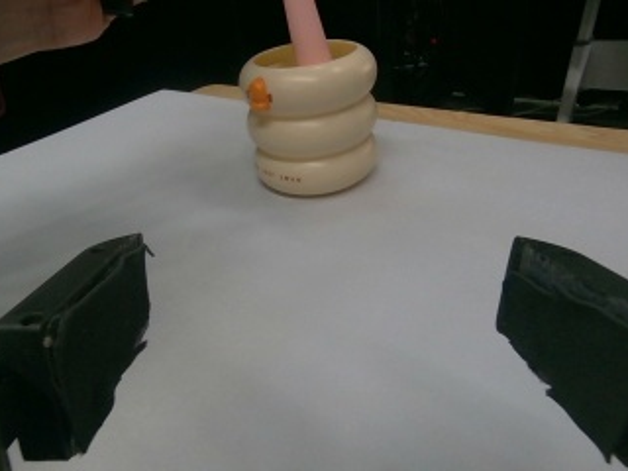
> How far from pixel column 362, row 216 is the cup at column 311, row 118?
7.8cm
> Does pixel column 554, row 314 lie farther from the camera than pixel column 362, row 216?
nope
> What's the depth of pixel column 403, row 199 in this frame?
32.3cm
> Could you tell me how far apart pixel column 577, row 397 and pixel column 554, row 314 really are?
1.4cm
> What's the distance to the cup at column 311, row 118 from the camera position?
29.9cm
> distance camera pixel column 546, row 422
17.7cm
> How far away does pixel column 124, row 161 sit from the point where this was shot?
43.9cm
